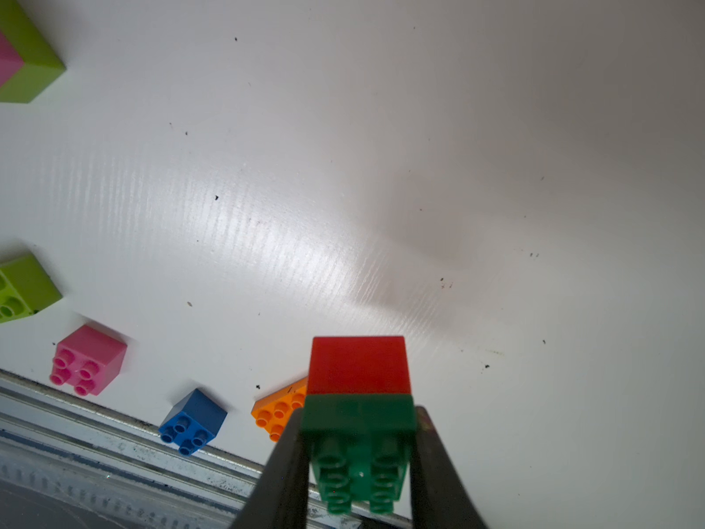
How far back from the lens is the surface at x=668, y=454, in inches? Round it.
~10 inches
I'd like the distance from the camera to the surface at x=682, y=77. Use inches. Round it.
~6 inches
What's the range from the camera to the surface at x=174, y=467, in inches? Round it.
~10 inches
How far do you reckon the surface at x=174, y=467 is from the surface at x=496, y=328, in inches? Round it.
~11 inches
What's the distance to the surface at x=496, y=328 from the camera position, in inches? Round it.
~8 inches
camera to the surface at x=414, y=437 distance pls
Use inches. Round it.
~3 inches
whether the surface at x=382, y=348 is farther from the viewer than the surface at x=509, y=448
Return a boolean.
false
